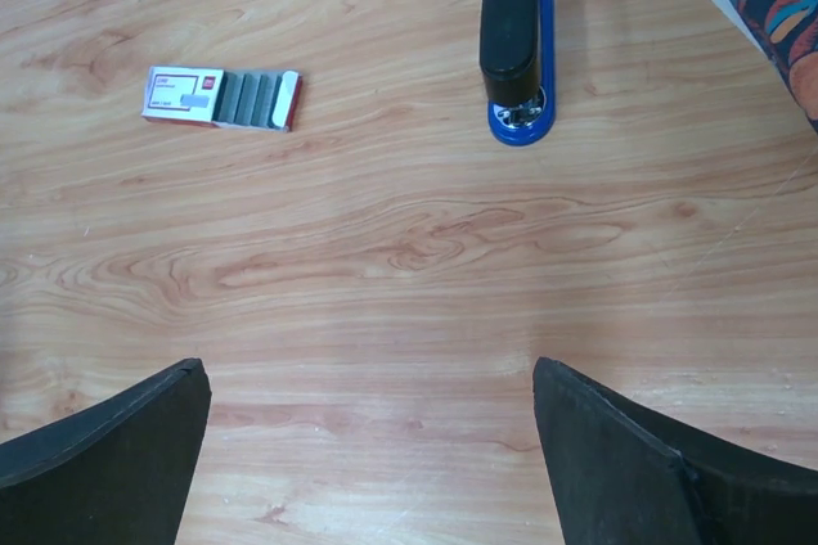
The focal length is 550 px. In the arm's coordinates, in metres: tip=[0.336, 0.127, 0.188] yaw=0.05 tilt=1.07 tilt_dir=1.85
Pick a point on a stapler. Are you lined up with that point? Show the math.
Stapler: pixel (521, 71)
Spot straight below the gripper: (480, 379)
Error right in the picture ~ 0.036 m
Error up in the picture ~ 0.142 m
Picture right, in the arm's axes = (cos(yaw), sin(yaw)) = (cos(0.05), sin(0.05)) = (0.999, 0.050)
Picture up, in the arm's axes = (-sin(yaw), cos(yaw)) = (-0.050, 0.999)
Move = error right * picture right + error up * picture up = 0.036 * (0.999, 0.050) + 0.142 * (-0.050, 0.999) = (0.029, 0.144) m
Target = tip + move = (0.336, 0.127) + (0.029, 0.144) = (0.365, 0.271) m
Length of the move = sqrt(0.029**2 + 0.144**2) = 0.147 m
Lined up (within 0.02 m)? 0.147 >= 0.02, so no
